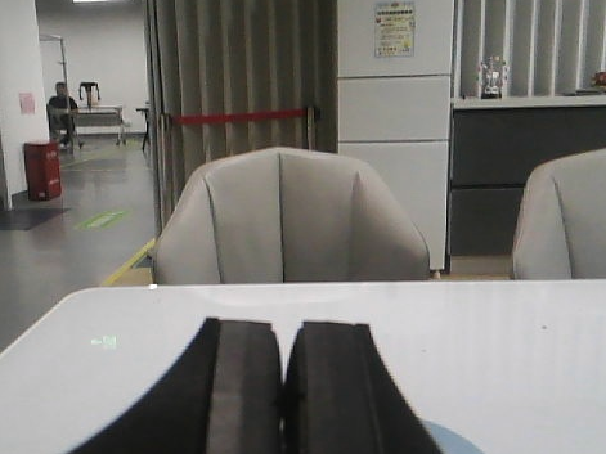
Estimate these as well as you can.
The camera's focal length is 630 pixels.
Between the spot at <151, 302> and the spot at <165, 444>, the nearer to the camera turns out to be the spot at <165, 444>.
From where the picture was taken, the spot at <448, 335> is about 72.6cm away.
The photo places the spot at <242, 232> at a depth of 116.7cm.
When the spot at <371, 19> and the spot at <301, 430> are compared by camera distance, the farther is the spot at <371, 19>.
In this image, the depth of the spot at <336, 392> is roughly 9.3cm.
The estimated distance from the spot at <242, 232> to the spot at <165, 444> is 109.4cm.
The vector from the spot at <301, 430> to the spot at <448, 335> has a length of 66.9cm.
